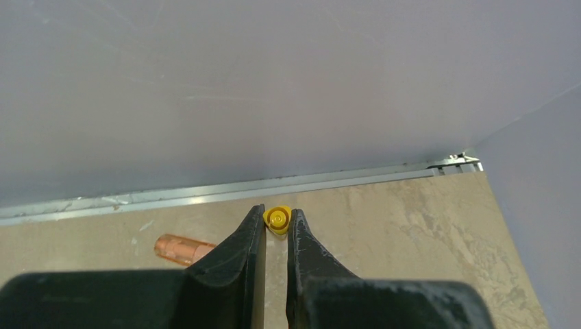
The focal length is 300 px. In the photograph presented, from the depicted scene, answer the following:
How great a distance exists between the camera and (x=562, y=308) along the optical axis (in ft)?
1.046

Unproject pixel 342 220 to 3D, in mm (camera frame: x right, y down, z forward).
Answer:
(53, 60, 325)

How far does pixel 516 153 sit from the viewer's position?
1.164ft

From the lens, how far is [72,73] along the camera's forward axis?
0.545 ft

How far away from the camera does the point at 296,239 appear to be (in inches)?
3.86

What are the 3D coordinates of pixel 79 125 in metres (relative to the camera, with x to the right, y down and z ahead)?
(-0.153, -0.028, 0.208)

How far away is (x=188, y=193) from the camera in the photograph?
1.045 ft

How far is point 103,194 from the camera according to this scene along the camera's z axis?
31.5 cm

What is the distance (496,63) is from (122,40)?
0.876ft

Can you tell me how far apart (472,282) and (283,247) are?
0.331 meters

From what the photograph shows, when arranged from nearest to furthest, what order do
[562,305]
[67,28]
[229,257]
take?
[229,257] → [67,28] → [562,305]

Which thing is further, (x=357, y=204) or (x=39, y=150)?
(x=357, y=204)

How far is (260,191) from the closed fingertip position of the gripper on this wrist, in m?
0.183

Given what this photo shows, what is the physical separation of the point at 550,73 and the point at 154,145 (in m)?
0.359

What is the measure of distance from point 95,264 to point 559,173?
0.469 metres

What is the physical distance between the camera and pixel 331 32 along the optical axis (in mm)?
175

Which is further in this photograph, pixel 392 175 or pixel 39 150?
pixel 392 175

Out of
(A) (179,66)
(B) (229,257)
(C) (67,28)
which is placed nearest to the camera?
(B) (229,257)

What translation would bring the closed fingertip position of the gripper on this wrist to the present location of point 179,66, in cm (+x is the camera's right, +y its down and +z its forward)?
(-6.2, -8.4, 2.8)

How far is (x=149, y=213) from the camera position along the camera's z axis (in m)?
0.285

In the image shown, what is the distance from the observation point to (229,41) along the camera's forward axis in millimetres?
167

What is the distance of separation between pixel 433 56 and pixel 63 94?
0.814ft

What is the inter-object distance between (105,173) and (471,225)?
408mm

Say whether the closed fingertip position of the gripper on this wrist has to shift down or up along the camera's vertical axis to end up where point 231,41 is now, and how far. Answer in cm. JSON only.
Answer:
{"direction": "up", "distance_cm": 9.5}

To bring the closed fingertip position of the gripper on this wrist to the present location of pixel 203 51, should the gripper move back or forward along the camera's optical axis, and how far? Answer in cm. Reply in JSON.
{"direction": "forward", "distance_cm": 2.2}

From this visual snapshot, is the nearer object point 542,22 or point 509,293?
point 542,22

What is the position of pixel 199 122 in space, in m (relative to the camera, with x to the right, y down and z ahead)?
(-0.075, -0.034, 0.233)
